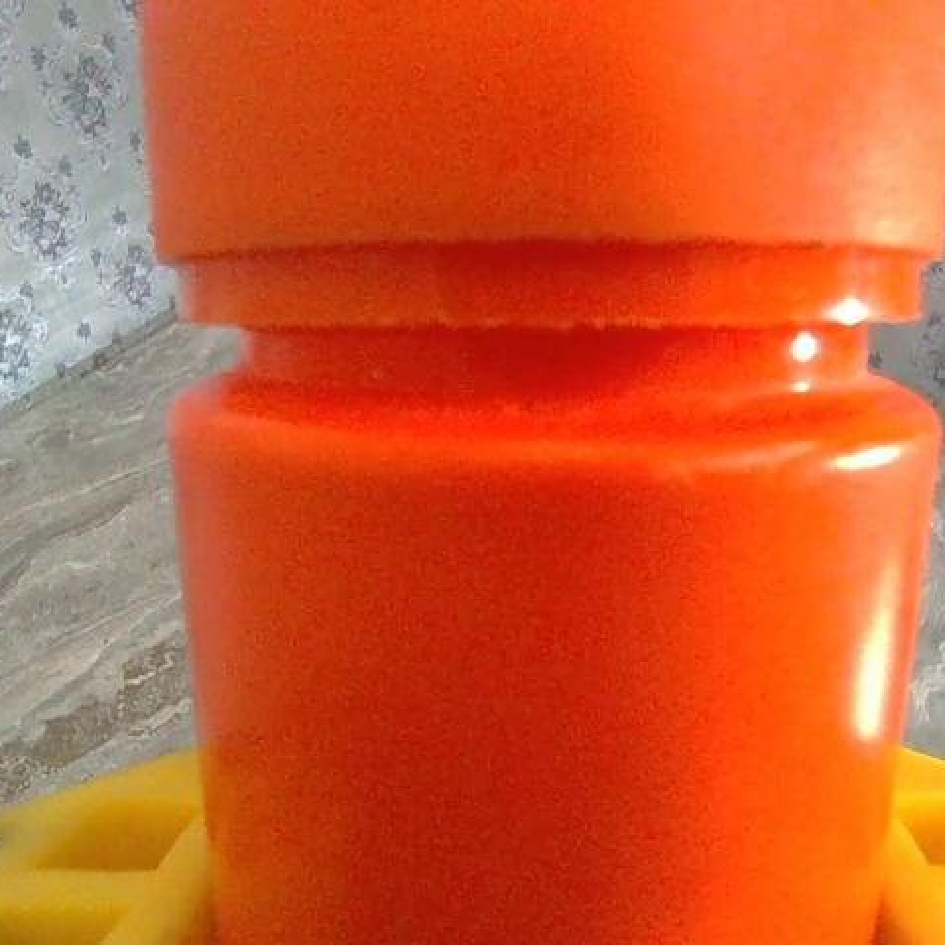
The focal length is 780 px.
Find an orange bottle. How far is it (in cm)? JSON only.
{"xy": [554, 487], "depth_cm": 4.3}
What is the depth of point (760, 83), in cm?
4.1
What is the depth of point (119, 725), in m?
0.347
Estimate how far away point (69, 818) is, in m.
0.065
